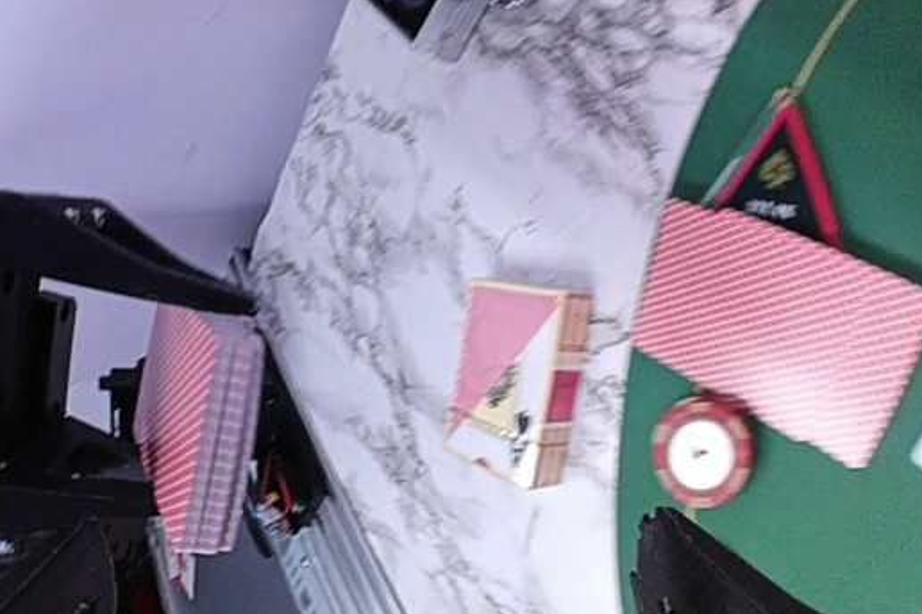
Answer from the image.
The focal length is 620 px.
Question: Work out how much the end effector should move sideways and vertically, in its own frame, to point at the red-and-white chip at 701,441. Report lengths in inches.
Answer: 4.7 inches right; 2.4 inches down

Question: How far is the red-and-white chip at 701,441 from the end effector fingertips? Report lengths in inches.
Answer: 6.2 inches

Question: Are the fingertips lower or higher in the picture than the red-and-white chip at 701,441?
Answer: lower

